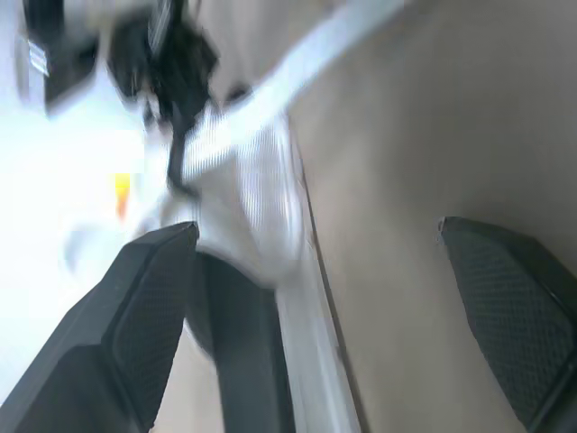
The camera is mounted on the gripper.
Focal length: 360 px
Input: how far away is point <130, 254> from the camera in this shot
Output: About 73 millimeters.
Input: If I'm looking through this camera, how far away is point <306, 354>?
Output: It's 142 millimeters away.
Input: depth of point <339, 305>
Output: Close to 148 millimeters.
